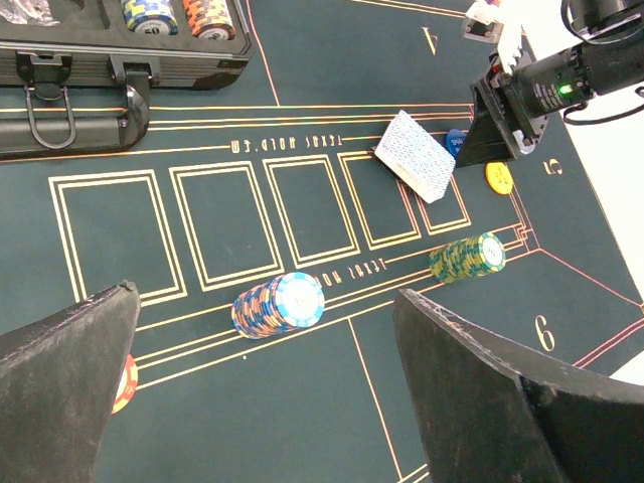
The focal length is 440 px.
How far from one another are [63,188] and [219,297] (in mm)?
142

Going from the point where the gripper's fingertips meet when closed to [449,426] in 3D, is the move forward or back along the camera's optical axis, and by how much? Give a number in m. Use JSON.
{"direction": "back", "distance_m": 0.043}

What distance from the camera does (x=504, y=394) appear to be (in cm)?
8.1

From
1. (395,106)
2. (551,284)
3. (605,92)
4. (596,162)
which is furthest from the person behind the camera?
(596,162)

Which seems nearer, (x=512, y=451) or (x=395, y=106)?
(x=512, y=451)

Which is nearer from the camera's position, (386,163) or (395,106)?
(386,163)

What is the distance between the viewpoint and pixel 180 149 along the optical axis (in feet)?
1.195

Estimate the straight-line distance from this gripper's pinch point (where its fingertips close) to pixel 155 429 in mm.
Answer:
205

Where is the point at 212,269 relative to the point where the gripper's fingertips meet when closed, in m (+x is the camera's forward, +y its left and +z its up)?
(0.201, 0.069, -0.004)

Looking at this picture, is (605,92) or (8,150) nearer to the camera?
(8,150)

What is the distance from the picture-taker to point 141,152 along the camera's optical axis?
34.3 cm

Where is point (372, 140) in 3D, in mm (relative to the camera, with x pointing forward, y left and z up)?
(500, -56, 114)

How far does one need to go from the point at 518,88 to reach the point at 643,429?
49.0 cm

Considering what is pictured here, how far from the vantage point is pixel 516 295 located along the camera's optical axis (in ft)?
1.831

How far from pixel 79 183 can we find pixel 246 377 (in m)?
0.196

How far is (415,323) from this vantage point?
0.431ft

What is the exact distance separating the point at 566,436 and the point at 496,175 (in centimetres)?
58.7

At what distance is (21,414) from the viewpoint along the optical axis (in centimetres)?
8.0

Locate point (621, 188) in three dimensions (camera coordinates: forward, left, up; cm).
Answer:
(75.8, -48.6, 8.6)

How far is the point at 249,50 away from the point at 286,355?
0.261 m

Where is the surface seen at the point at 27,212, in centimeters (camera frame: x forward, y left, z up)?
(28.4, 20.6, 2.0)

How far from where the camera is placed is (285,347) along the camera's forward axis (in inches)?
14.36

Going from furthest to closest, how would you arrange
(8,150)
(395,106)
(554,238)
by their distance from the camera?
(554,238), (395,106), (8,150)

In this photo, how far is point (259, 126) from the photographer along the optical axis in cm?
41.7

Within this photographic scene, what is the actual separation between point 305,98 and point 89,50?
227 millimetres

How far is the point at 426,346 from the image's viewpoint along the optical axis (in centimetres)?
12.2

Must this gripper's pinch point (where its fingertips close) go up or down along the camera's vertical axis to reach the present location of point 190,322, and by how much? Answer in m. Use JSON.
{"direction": "down", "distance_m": 0.043}
